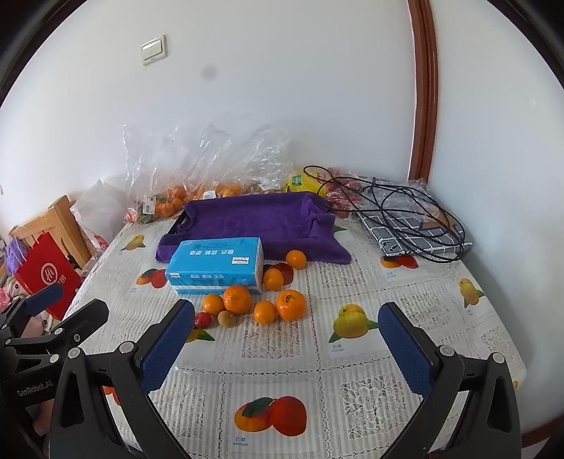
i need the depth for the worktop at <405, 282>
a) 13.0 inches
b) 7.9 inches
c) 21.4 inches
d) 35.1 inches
a
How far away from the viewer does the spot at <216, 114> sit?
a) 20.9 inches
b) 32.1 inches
a
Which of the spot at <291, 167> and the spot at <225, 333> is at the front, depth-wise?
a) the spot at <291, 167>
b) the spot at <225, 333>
b
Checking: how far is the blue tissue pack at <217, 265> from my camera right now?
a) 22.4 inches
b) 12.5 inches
b
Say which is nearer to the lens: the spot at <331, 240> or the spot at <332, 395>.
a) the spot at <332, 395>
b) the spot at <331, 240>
a
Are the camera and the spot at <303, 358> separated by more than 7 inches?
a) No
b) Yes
b
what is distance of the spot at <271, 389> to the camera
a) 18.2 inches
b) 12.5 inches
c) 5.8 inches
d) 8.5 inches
d
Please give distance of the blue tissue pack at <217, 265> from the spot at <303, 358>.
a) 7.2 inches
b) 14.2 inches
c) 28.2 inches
a
